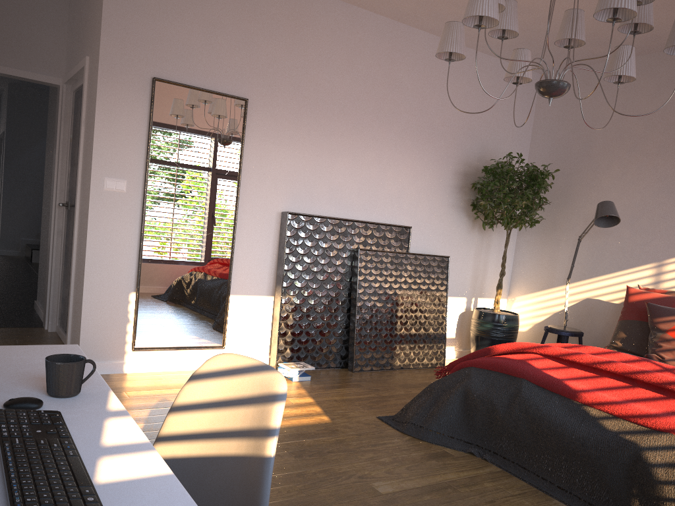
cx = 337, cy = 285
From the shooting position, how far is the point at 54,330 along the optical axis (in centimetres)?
502

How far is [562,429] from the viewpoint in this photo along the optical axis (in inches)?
112

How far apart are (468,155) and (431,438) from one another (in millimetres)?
3078

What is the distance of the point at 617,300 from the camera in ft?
16.7

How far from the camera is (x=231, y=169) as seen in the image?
425 cm

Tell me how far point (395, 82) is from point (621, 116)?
203 cm

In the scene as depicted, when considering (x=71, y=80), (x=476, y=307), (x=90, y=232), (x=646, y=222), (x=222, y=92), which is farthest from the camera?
(x=476, y=307)

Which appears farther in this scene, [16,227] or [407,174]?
[16,227]

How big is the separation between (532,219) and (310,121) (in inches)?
86.2

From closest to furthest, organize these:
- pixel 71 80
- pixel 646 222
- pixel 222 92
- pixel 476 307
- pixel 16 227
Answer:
pixel 222 92 < pixel 71 80 < pixel 646 222 < pixel 476 307 < pixel 16 227

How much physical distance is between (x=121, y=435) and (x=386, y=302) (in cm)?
395

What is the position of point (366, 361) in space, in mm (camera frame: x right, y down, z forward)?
(238, 634, 4851)

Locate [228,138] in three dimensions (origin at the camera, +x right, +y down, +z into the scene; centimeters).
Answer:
(-79, -106, 420)

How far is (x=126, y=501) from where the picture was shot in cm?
86

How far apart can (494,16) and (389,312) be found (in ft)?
9.32

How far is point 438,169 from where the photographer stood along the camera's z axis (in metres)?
5.33

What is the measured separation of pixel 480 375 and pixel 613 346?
147 cm

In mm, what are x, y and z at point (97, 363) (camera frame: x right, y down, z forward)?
(-1623, 529, 3943)

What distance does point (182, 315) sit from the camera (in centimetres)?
421

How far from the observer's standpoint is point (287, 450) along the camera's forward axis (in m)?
3.02

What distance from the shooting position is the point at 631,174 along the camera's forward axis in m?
5.04

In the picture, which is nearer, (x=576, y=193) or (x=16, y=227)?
(x=576, y=193)
